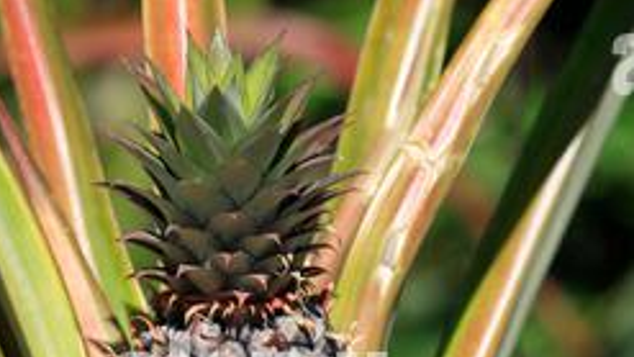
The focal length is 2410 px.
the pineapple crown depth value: 1.045 m
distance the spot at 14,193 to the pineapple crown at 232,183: 0.147 m
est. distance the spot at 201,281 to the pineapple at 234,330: 0.026 m
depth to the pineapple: 1.058 m
